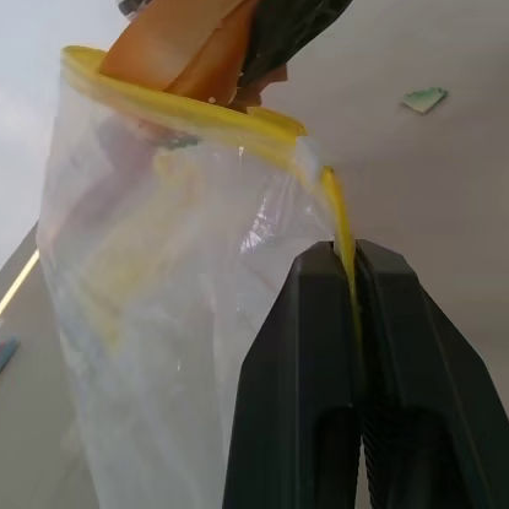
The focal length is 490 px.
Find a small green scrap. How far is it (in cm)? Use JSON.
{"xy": [422, 101], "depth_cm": 25.0}
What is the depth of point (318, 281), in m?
0.076
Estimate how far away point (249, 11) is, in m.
0.127
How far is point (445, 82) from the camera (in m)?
0.247
